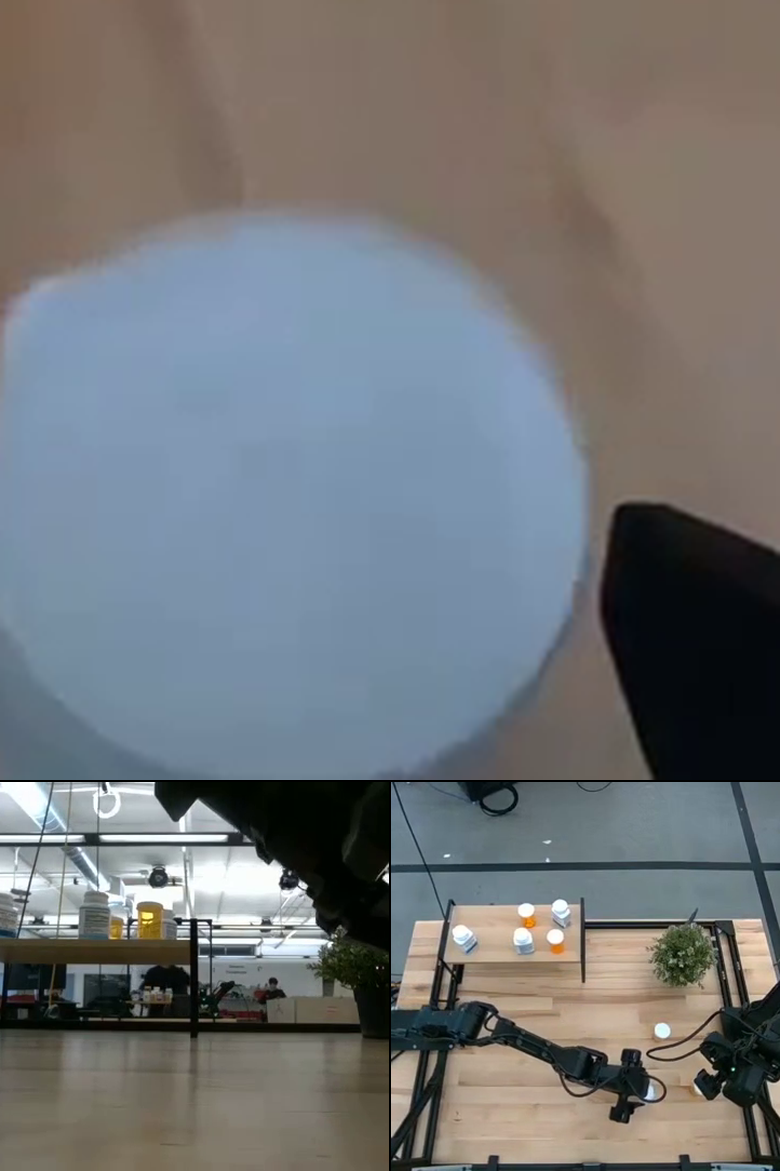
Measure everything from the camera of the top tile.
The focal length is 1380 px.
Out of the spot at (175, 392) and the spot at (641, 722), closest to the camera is the spot at (175, 392).
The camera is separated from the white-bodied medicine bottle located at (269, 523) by 8.3 centimetres.
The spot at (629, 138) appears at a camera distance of 20.2 centimetres.
